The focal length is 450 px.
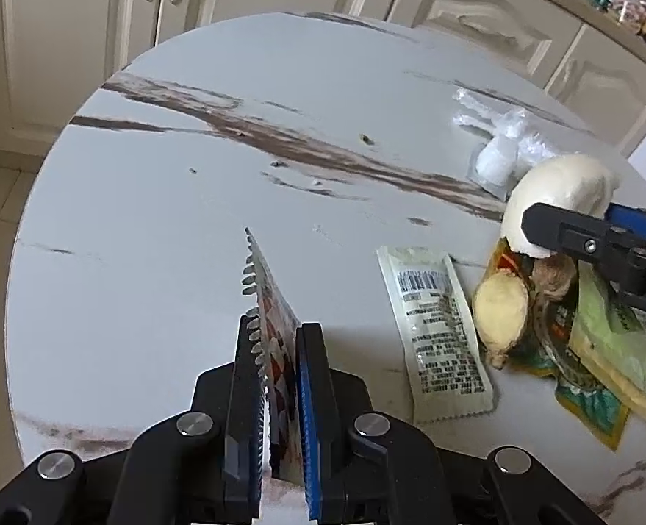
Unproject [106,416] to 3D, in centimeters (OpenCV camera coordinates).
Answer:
(-7.0, 5.3, 13.7)

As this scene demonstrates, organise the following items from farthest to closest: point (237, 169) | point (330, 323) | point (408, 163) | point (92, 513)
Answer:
point (408, 163)
point (237, 169)
point (330, 323)
point (92, 513)

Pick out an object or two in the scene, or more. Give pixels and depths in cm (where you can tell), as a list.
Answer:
- round marble table (203, 174): 21.6 cm
- barcode (422, 281): 21.6 cm
- bun (563, 189): 19.2 cm
- flat red-and-white checked wrapper (273, 329)

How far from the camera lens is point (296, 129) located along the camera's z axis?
0.856 feet

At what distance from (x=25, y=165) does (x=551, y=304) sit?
1.130 meters

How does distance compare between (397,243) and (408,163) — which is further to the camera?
(408,163)

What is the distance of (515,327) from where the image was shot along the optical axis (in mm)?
196

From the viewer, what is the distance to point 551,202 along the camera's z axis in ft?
0.638

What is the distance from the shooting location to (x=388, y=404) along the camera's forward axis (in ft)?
0.576

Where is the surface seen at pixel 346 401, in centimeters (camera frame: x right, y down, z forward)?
(0.5, 2.9, 9.3)

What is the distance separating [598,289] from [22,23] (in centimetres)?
95.0

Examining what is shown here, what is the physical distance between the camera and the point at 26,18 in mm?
649

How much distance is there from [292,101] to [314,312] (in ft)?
0.490

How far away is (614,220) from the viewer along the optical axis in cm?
20.9

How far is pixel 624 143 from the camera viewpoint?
101.9 centimetres

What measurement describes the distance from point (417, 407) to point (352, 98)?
8.29 inches

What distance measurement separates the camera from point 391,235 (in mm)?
232

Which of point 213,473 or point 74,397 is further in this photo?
point 74,397
